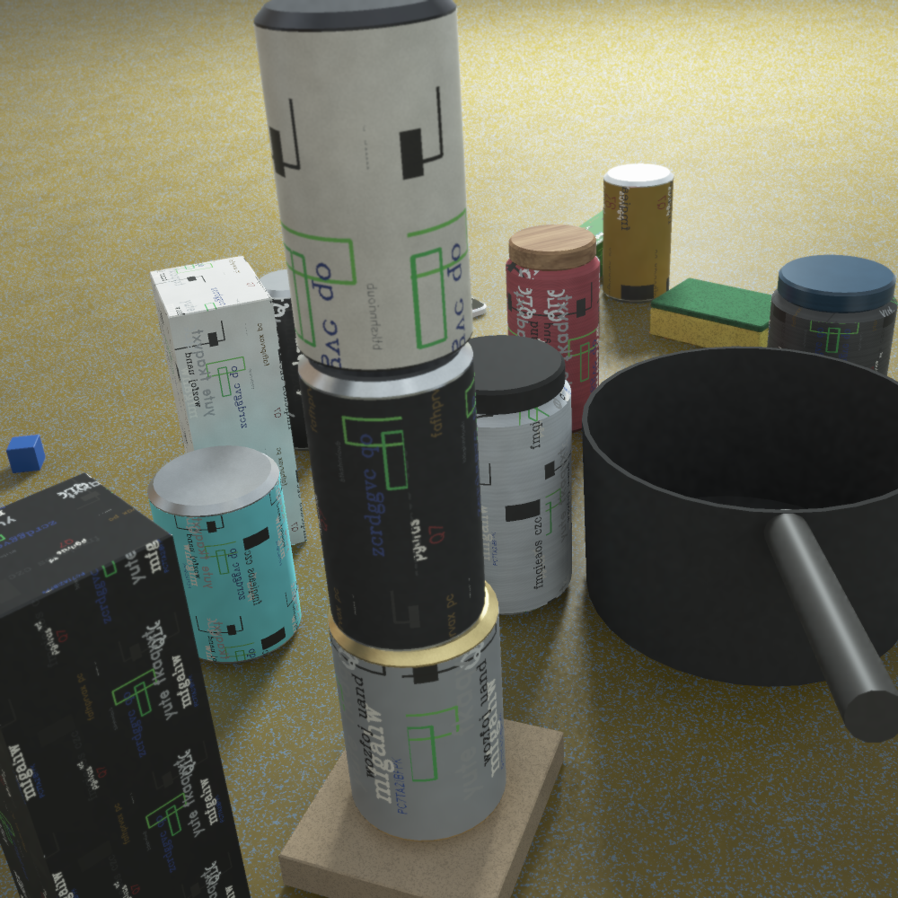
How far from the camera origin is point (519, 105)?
187.7cm

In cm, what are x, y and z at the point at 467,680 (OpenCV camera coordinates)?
(0.8, 9.6, 46.3)

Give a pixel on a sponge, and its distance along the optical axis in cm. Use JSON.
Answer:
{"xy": [711, 315], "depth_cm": 97.4}

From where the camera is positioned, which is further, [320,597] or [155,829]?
[320,597]

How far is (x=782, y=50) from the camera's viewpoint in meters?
2.159

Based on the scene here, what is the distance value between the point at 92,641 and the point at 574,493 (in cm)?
45.7

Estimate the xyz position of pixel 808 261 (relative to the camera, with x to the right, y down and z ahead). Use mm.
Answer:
(258, -134, 796)

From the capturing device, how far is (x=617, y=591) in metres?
0.638

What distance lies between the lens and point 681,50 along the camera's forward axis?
221.8 cm

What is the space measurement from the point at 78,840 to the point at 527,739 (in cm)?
22.6

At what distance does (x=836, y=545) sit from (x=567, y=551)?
16.9 cm

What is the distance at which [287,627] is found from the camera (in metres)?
0.658

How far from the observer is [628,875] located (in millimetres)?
507

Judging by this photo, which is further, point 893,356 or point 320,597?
point 893,356

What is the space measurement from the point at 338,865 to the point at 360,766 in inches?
1.81

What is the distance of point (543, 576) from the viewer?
663 mm

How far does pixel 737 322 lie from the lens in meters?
0.960
